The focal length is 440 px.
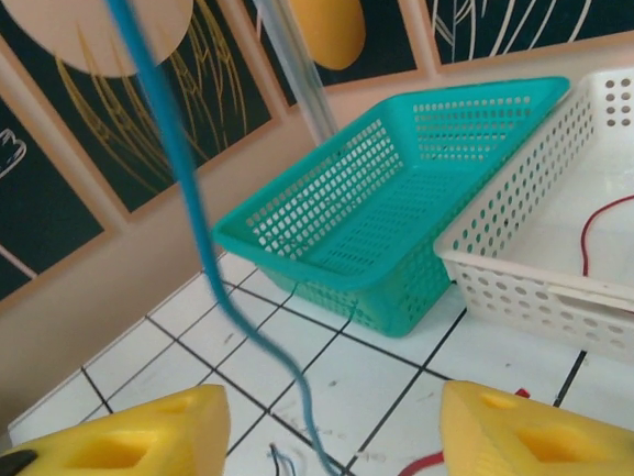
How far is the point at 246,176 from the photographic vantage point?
780 millimetres

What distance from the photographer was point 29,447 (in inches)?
2.60

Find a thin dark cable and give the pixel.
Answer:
[276,473]

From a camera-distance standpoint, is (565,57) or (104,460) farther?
(565,57)

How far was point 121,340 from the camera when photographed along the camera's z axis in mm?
582

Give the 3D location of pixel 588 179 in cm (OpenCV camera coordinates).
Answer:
(29.1, -6.2, 45.7)

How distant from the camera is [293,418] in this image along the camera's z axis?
0.363m

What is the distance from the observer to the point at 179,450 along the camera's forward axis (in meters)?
0.066

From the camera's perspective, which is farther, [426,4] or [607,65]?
[426,4]

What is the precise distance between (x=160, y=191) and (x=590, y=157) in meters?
0.590

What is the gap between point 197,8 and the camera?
27.06 inches

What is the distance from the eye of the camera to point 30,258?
1.901 ft

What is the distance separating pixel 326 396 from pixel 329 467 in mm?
65

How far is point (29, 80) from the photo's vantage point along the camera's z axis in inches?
21.96

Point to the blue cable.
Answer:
(195, 224)

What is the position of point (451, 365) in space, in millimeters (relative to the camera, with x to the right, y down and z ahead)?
(107, 102, 343)

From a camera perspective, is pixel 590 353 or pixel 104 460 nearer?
pixel 104 460

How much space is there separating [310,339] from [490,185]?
8.83 inches

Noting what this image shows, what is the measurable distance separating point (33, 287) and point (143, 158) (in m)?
0.234
